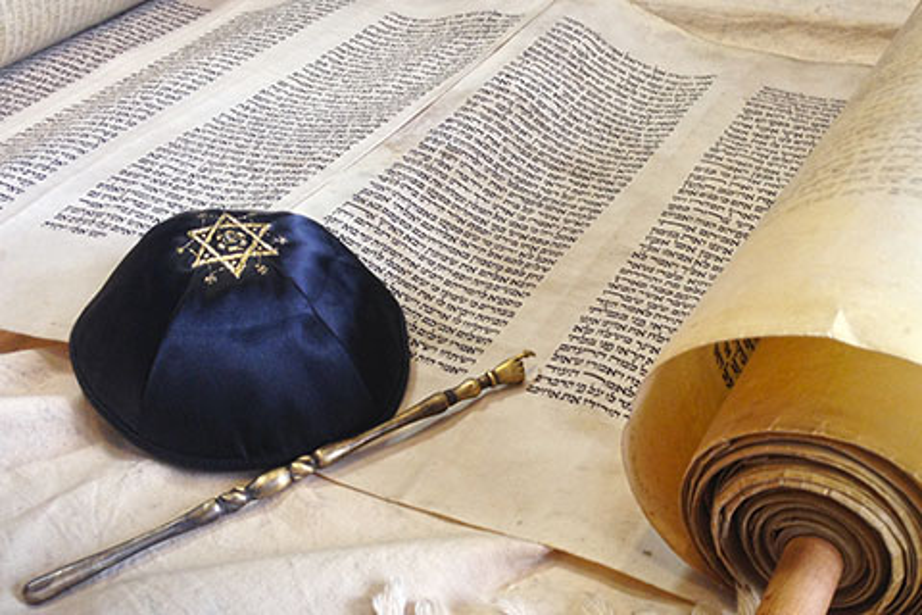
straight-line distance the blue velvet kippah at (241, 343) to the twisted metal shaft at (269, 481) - 6.9 centimeters
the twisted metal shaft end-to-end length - 25.7 centimeters
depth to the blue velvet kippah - 77.5 centimeters
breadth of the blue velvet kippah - 16.1 centimeters
